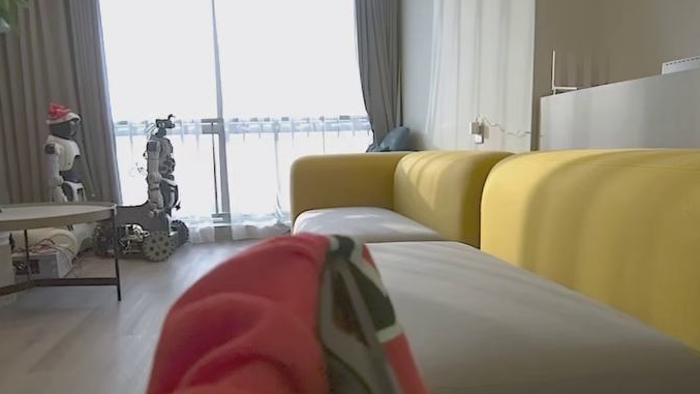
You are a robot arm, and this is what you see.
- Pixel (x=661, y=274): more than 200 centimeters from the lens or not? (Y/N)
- N
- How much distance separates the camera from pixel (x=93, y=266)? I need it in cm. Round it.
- Roughly 315 centimeters
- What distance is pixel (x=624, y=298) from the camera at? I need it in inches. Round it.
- Roughly 45 inches
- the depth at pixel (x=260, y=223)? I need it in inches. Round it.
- Roughly 158 inches
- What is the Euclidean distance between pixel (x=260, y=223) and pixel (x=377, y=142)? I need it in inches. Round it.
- Roughly 46 inches
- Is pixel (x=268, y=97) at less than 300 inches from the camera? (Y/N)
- Y
